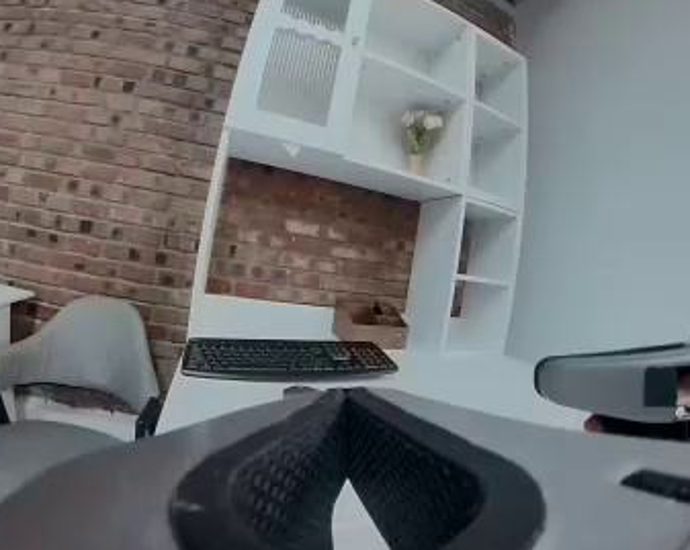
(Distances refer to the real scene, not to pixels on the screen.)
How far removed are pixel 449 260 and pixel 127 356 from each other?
0.98 metres

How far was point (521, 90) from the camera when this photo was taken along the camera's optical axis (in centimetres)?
98.8

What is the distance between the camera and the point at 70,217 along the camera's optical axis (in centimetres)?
76.2

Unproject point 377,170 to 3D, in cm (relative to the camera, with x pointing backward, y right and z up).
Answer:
(-80.9, 9.1, 28.5)

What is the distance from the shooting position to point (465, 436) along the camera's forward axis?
0.07 meters

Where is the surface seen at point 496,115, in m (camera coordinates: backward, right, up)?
(-0.934, 0.537, 0.549)

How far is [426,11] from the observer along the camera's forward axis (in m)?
0.81

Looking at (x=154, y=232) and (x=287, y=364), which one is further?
(x=154, y=232)

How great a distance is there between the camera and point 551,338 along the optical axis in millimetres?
885

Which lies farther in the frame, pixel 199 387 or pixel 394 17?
pixel 394 17

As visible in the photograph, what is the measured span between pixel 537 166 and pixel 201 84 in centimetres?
120.9

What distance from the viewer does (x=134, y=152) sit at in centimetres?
81.0

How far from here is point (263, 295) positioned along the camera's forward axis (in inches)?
40.29

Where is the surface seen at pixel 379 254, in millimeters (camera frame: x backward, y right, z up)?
(-1164, 132, 77)

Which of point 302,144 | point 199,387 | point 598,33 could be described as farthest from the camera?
point 598,33

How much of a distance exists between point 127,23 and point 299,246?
3.311 ft

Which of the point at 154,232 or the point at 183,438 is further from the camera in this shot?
the point at 154,232

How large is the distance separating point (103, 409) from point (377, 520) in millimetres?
1213

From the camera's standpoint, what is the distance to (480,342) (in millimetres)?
1111

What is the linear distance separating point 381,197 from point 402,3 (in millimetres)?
700

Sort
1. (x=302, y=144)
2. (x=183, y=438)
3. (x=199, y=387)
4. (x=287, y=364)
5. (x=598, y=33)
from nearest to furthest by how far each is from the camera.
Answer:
(x=183, y=438) → (x=199, y=387) → (x=287, y=364) → (x=302, y=144) → (x=598, y=33)

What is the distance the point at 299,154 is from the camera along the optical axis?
76.4 centimetres

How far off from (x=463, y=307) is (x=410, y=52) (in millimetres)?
1044
